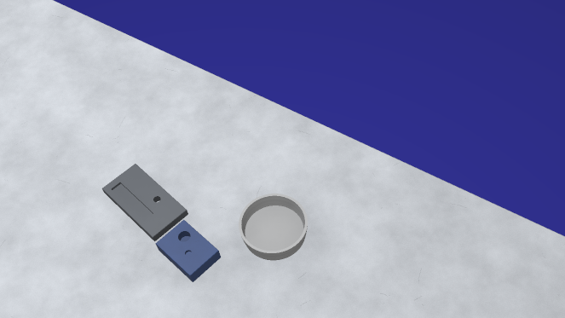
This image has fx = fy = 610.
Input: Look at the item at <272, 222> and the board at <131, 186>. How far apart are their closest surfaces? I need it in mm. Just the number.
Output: 71
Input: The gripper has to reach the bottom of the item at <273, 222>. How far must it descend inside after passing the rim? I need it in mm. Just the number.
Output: 19
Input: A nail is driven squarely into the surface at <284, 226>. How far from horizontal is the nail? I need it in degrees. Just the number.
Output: 90
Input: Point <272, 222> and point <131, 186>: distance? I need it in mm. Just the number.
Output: 184
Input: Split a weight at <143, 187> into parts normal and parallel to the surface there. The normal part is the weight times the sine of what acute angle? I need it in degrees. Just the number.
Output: 90
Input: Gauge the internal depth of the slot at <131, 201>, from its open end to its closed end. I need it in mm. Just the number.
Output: 3
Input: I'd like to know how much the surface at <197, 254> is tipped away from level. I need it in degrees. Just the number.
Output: 0
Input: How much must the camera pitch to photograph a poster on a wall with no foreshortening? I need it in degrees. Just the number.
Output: 53
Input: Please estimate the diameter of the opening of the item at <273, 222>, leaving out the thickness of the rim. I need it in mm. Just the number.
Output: 74
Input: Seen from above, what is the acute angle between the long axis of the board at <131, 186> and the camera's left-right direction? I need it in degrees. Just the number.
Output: 45
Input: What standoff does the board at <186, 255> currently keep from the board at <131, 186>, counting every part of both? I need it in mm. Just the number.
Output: 12
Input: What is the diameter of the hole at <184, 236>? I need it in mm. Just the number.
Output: 15
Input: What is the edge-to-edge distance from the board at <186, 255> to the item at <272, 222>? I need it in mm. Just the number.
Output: 30
